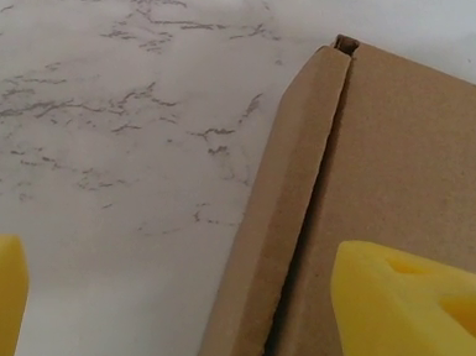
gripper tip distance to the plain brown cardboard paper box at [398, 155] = 0.069 meters
